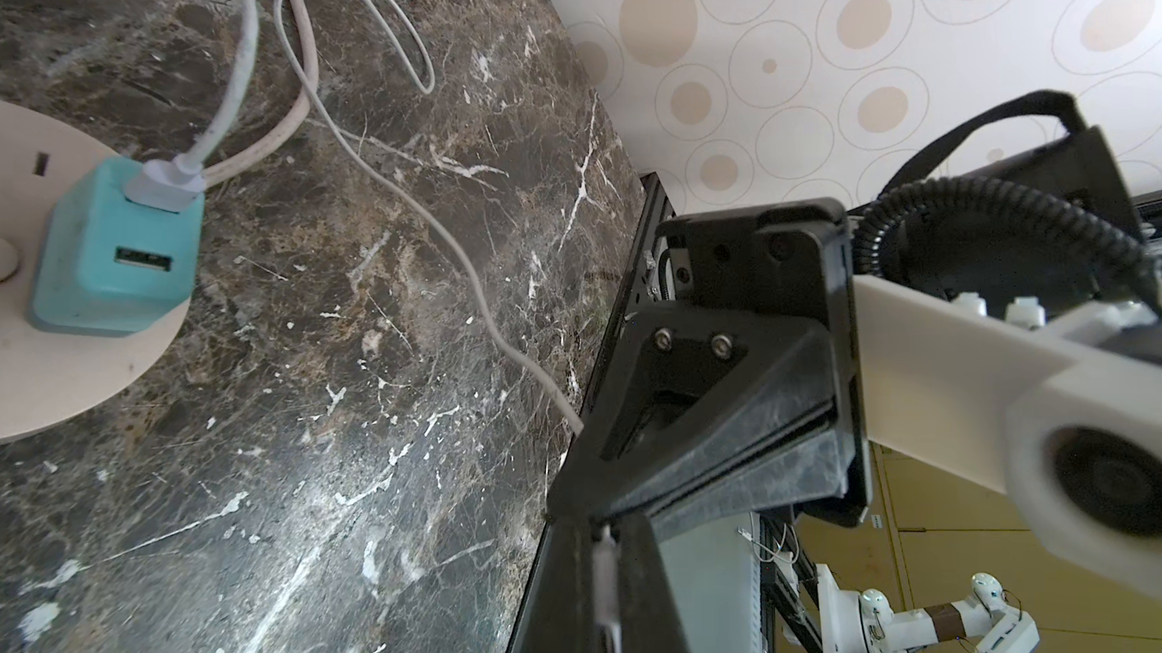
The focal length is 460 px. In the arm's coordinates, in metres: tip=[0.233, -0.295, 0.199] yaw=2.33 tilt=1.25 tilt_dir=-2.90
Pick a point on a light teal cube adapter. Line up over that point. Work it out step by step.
Light teal cube adapter: at (114, 250)
Going straight down, the gripper lands at: (214, 543)
Error right in the picture ≈ -0.075 m
Error up in the picture ≈ 0.067 m
Picture right, in the arm's axes = (cos(yaw), sin(yaw)) = (cos(2.33), sin(2.33)) = (-0.688, 0.725)
Picture up, in the arm's axes = (-sin(yaw), cos(yaw)) = (-0.725, -0.688)
Move = error right × picture right + error up × picture up = -0.075 × (-0.688, 0.725) + 0.067 × (-0.725, -0.688) = (0.003, -0.100) m
New position = tip + move = (0.233, -0.295) + (0.003, -0.100) = (0.236, -0.395) m
Distance to move = √(0.003² + (-0.100)²) = 0.100 m
Already lined up (within 0.02 m)? 0.100 ≥ 0.02, so no
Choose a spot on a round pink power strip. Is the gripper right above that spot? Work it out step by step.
Round pink power strip: at (55, 378)
Going straight down, the gripper lands at: (214, 543)
Error right in the picture ≈ -0.068 m
Error up in the picture ≈ 0.042 m
Picture right, in the arm's axes = (cos(yaw), sin(yaw)) = (cos(2.33), sin(2.33)) = (-0.688, 0.725)
Picture up, in the arm's axes = (-sin(yaw), cos(yaw)) = (-0.725, -0.688)
Move = error right × picture right + error up × picture up = -0.068 × (-0.688, 0.725) + 0.042 × (-0.725, -0.688) = (0.016, -0.078) m
New position = tip + move = (0.233, -0.295) + (0.016, -0.078) = (0.249, -0.373) m
Distance to move = √(0.016² + (-0.078)²) = 0.080 m
Lined up (within 0.02 m)? 0.080 ≥ 0.02, so no
